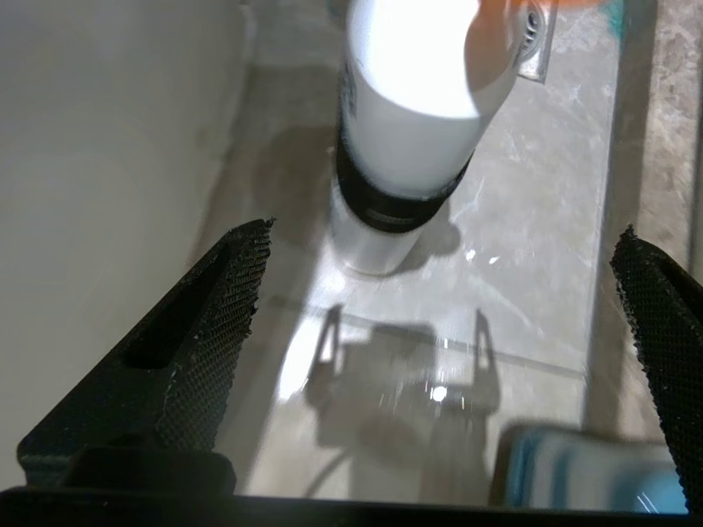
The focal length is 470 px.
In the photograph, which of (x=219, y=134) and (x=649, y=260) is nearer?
(x=649, y=260)

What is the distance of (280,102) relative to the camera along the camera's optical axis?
0.39 m

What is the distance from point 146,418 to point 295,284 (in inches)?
11.19

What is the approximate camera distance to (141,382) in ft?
0.24

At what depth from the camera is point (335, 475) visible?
0.33 meters

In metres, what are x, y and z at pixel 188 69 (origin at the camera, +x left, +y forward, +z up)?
(0.108, 0.324, 0.130)

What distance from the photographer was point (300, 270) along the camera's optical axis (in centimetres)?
35.5

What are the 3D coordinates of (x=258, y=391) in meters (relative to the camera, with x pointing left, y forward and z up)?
(0.065, 0.339, -0.090)

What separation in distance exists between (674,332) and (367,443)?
271 millimetres

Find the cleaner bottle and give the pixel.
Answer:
(402,146)

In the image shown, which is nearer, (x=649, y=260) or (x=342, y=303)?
(x=649, y=260)

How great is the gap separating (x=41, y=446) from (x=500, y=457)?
0.31m

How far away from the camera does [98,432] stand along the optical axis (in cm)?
6.7

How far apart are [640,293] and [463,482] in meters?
0.25

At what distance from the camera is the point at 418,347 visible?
13.55 inches

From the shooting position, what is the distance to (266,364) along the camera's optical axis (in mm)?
342

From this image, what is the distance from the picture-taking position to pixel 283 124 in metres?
0.39
